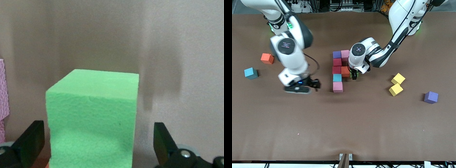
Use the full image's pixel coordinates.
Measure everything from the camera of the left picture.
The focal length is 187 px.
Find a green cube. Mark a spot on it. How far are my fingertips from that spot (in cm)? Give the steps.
Where the fingertips would meet: pixel (99, 131), depth: about 16.4 cm
Green cube: pixel (92, 122), depth: about 11.4 cm
Ahead = object depth - fingertip depth = 11.4 - 16.4 = -5.0 cm
Right of the fingertips: about -0.1 cm
Down from the fingertips: about -2.5 cm
Straight-line distance = sqrt(ahead^2 + right^2 + down^2) = sqrt((-5.0)^2 + (-0.1)^2 + (-2.5)^2) = 5.6 cm
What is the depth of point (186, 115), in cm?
17.3
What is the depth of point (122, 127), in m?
0.113
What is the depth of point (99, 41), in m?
0.169
